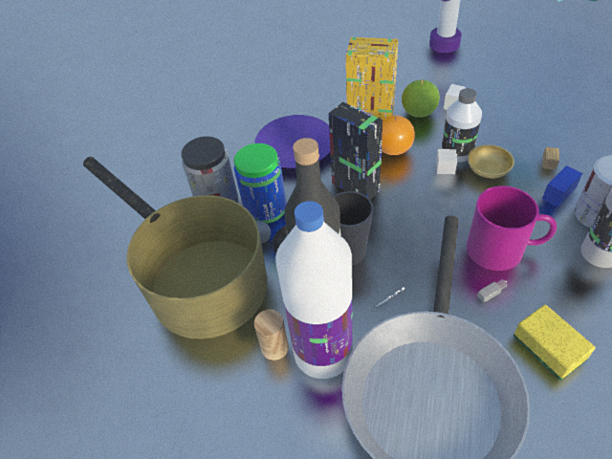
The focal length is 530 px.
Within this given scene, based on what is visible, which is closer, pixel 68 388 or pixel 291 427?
pixel 291 427

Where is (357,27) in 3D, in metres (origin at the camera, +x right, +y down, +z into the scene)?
(0.133, -0.524, 1.383)

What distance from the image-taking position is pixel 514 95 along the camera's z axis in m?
1.155

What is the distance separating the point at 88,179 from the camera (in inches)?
42.57

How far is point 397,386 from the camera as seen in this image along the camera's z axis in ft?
2.456

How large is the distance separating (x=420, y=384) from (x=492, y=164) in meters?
0.476

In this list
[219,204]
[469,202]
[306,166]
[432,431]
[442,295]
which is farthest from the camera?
[469,202]

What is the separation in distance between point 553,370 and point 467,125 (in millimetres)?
447

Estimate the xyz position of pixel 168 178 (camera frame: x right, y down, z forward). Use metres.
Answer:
(-0.274, -0.102, 1.066)

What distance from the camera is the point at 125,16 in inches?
59.51

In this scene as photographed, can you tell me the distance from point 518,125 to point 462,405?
0.622 meters

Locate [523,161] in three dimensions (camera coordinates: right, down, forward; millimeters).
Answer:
(417, -131, 1023)

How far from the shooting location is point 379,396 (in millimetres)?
742

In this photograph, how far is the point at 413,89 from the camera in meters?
1.084

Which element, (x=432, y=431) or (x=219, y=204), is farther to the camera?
(x=219, y=204)

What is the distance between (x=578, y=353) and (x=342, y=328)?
1.078ft

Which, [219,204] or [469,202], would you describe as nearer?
[219,204]

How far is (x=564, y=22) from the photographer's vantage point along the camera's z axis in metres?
1.325

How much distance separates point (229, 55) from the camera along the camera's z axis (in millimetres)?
1339

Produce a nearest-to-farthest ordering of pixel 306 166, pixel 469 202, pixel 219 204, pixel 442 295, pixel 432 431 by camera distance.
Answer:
pixel 306 166, pixel 432 431, pixel 442 295, pixel 219 204, pixel 469 202

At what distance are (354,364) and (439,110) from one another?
2.079 feet

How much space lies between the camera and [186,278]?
897 millimetres

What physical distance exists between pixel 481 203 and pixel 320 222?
39.9 cm
